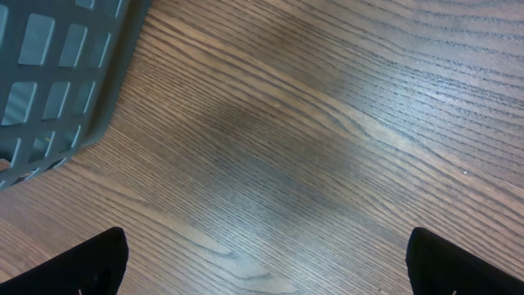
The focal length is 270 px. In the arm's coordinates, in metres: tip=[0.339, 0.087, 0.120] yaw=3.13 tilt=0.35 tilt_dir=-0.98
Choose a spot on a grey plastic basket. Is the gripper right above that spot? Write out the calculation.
Grey plastic basket: at (55, 64)
Where the gripper would land: (294, 163)
Error right in the image ≈ -0.132 m
Error up in the image ≈ 0.070 m
Image right, in the arm's axes = (cos(yaw), sin(yaw)) = (cos(3.13), sin(3.13)) = (-1.000, 0.012)
Image up, in the arm's axes = (-sin(yaw), cos(yaw)) = (-0.012, -1.000)
Move = error right * image right + error up * image up = -0.132 * (-1.000, 0.012) + 0.070 * (-0.012, -1.000) = (0.131, -0.072) m
Target = tip + move = (0.339, 0.087) + (0.131, -0.072) = (0.470, 0.015) m
Distance to move = sqrt(0.131^2 + (-0.072)^2) = 0.149 m
Lined up (within 0.02 m)? 0.149 >= 0.02, so no
